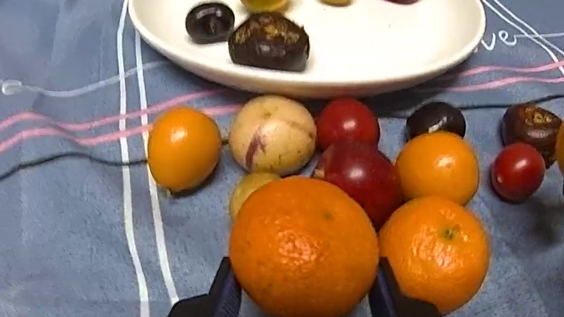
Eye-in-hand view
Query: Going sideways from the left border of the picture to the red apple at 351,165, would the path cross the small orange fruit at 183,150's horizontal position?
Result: yes
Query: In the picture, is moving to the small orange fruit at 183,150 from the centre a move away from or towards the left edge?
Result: towards
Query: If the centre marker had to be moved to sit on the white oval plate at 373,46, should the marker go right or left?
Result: right
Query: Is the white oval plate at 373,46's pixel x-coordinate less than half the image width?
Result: no
